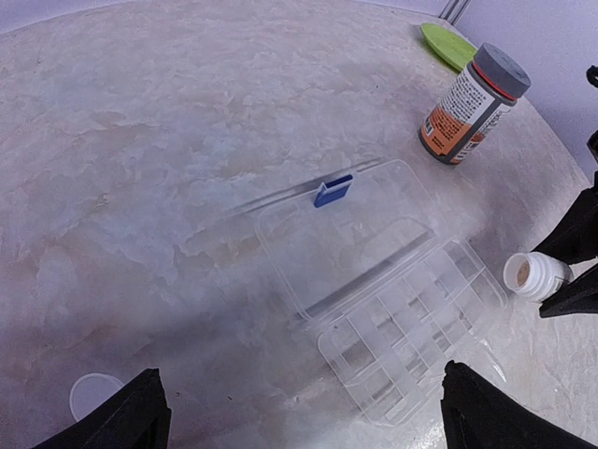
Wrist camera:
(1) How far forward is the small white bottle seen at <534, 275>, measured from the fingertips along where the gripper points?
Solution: roughly 7.5cm
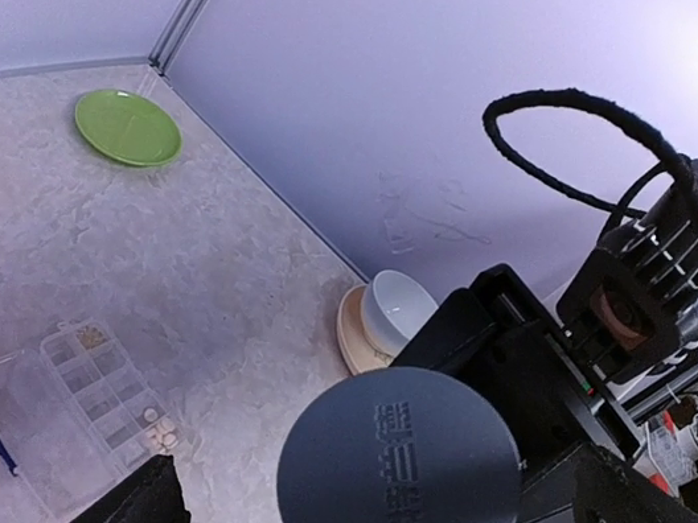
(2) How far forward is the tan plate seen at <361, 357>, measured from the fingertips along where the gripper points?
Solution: roughly 36.1cm
